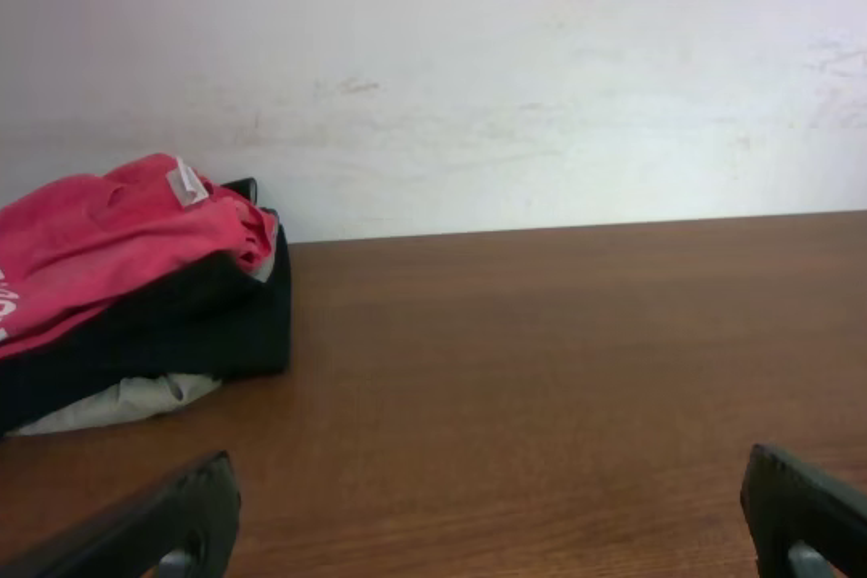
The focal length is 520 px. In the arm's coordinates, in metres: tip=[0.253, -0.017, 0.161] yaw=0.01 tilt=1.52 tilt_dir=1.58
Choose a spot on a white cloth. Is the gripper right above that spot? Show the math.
White cloth: at (142, 398)
Where the gripper would land: below the image
Error right in the image ≈ -0.230 m
Error up in the image ≈ 0.193 m
Image right, in the arm's axes = (cos(yaw), sin(yaw)) = (cos(0.01), sin(0.01)) = (1.000, 0.010)
Image up, in the arm's axes = (-sin(yaw), cos(yaw)) = (-0.010, 1.000)
Move = error right · image right + error up · image up = -0.230 · (1.000, 0.010) + 0.193 · (-0.010, 1.000) = (-0.232, 0.191) m
New position = tip + move = (0.253, -0.017) + (-0.232, 0.191) = (0.021, 0.174) m
Distance to move = √((-0.232)² + 0.191²) = 0.301 m
Lined up (within 0.02 m)? 0.301 ≥ 0.02, so no
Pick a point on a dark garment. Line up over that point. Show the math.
Dark garment: at (201, 323)
Where the gripper would land: below the image
Error right in the image ≈ -0.214 m
Error up in the image ≈ 0.253 m
Image right, in the arm's axes = (cos(yaw), sin(yaw)) = (cos(0.01), sin(0.01)) = (1.000, 0.010)
Image up, in the arm's axes = (-sin(yaw), cos(yaw)) = (-0.010, 1.000)
Move = error right · image right + error up · image up = -0.214 · (1.000, 0.010) + 0.253 · (-0.010, 1.000) = (-0.217, 0.251) m
New position = tip + move = (0.253, -0.017) + (-0.217, 0.251) = (0.036, 0.234) m
Distance to move = √((-0.217)² + 0.251²) = 0.332 m
Already lined up (within 0.02 m)? 0.332 ≥ 0.02, so no
